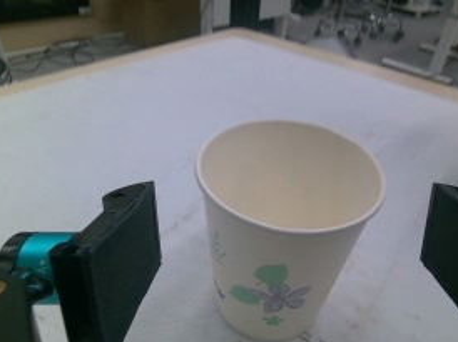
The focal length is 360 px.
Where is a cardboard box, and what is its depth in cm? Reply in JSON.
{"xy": [159, 20], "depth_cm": 234.8}
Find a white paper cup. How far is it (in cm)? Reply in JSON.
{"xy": [291, 179], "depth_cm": 17.1}
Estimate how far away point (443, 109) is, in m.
0.410
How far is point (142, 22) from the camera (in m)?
2.303
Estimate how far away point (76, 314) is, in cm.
7.0
